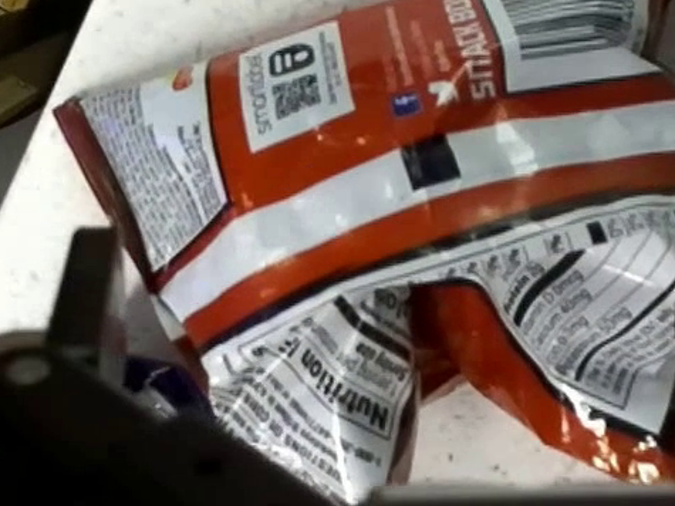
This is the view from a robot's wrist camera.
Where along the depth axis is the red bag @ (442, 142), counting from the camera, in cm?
The depth is 21.9 centimeters.

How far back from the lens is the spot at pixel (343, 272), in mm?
About 220 millimeters from the camera.

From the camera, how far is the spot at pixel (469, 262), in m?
The camera is 0.217 meters from the spot at pixel (469, 262).

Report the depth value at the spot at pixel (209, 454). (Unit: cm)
That's 9.5 centimeters.

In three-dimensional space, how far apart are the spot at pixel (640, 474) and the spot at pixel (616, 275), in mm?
About 39 millimeters.

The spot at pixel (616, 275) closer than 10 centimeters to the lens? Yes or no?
no

